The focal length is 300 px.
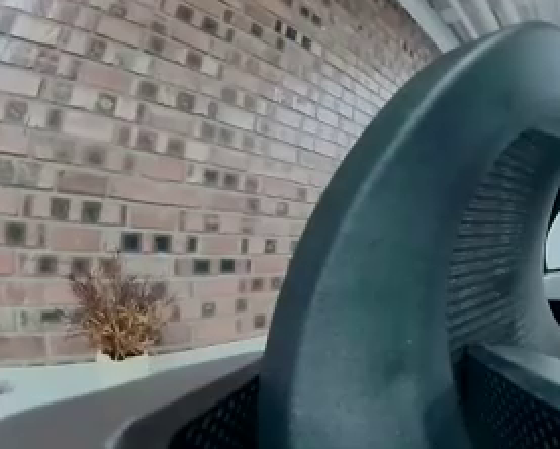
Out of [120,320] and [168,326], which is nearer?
[120,320]

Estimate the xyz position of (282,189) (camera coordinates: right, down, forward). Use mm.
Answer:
(4, -115, 1007)

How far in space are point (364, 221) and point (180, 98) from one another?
0.85 m

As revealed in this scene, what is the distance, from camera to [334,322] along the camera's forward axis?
6.3 centimetres

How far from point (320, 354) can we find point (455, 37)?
257.4cm

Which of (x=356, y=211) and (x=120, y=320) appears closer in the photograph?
(x=356, y=211)

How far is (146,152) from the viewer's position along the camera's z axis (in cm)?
75.8

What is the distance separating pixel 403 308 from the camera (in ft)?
0.21

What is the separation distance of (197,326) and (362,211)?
2.915 ft

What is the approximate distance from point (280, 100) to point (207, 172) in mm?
346

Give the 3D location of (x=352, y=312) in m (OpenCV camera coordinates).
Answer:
(0.015, 0.019, 0.064)

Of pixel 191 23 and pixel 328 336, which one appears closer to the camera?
pixel 328 336

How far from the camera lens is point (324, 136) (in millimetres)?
1102

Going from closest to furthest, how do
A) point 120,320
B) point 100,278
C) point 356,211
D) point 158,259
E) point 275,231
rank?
point 356,211 → point 120,320 → point 100,278 → point 158,259 → point 275,231

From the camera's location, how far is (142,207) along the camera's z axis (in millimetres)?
765

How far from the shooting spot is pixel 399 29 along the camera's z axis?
136.7 cm

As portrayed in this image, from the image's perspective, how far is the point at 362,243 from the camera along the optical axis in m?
0.06

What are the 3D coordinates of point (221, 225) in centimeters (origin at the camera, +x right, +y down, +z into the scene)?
(-16.5, 0.3, 89.4)

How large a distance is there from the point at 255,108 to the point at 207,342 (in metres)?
0.70

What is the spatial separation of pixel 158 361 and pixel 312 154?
2.573 ft

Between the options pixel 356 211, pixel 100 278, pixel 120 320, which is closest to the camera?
pixel 356 211

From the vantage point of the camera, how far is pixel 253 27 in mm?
886

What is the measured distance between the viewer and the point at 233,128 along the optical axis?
2.918ft
